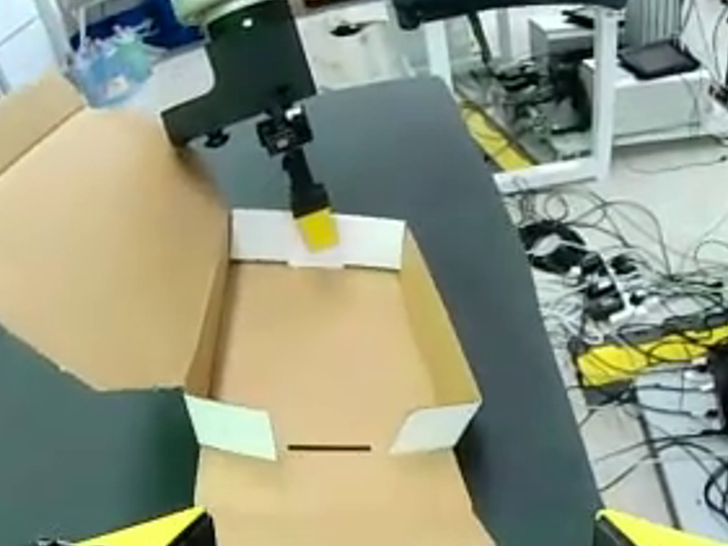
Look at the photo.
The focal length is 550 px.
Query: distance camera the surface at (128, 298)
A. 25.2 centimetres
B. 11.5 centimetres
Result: A
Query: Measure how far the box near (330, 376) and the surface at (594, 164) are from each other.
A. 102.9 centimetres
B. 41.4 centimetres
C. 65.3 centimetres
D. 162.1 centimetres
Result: D
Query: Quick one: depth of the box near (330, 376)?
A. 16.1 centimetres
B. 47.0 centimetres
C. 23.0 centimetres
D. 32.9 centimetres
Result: D
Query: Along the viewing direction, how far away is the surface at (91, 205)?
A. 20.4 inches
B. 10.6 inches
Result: B
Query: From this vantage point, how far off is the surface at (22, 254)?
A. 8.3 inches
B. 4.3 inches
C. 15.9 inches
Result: A
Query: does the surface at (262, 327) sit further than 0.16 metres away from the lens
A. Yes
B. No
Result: A
